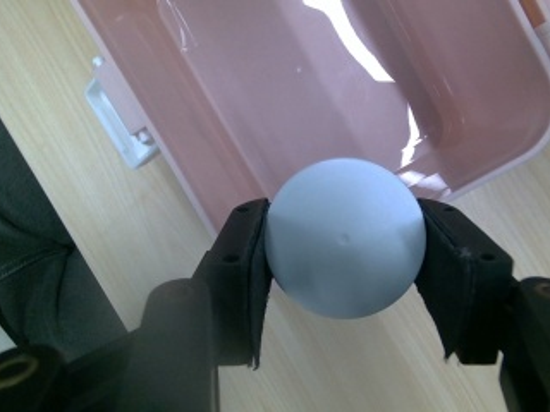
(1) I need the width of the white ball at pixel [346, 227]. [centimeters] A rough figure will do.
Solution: roughly 4 cm
